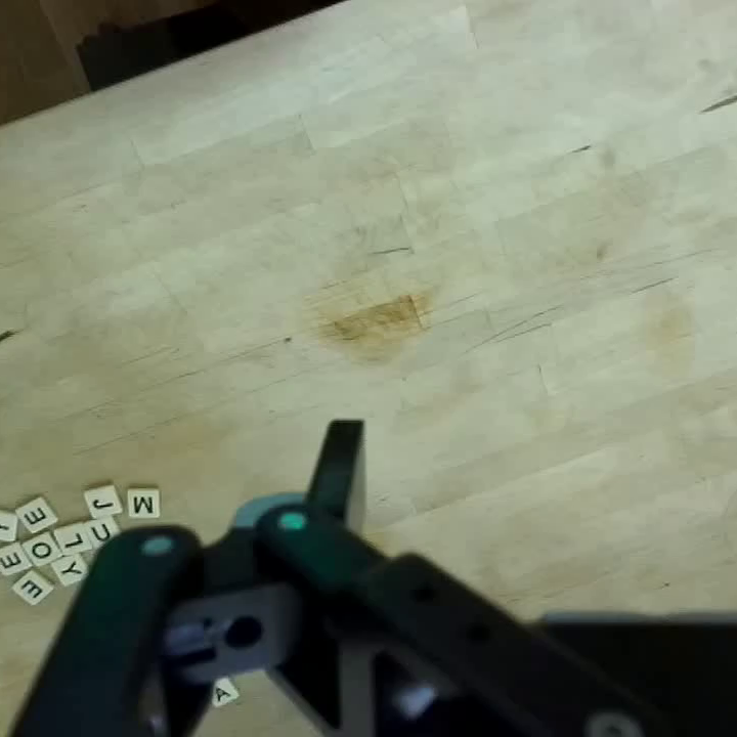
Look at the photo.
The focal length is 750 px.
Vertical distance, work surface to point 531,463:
0 centimetres
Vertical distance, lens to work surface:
44 centimetres
